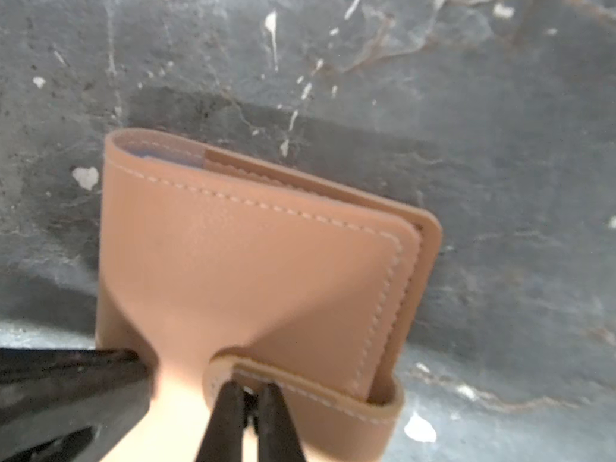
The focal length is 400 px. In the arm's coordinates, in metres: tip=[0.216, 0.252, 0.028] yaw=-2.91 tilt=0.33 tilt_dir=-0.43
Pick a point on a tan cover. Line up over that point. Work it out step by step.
Tan cover: at (263, 270)
Going straight down, the gripper lands at: (267, 344)
Offset right in the image ≈ 0.002 m
Offset up in the image ≈ 0.032 m
Image right, in the arm's axes = (cos(yaw), sin(yaw)) = (cos(-2.91), sin(-2.91)) = (-0.973, -0.230)
Image up, in the arm's axes = (-sin(yaw), cos(yaw)) = (0.230, -0.973)
Move = offset right · image right + offset up · image up = 0.002 · (-0.973, -0.230) + 0.032 · (0.230, -0.973) = (0.005, -0.032) m
New position = tip + move = (0.216, 0.252) + (0.005, -0.032) = (0.221, 0.220) m
Distance to move = √(0.005² + (-0.032)²) = 0.032 m
Lined up already (within 0.02 m)? 0.032 ≥ 0.02, so no
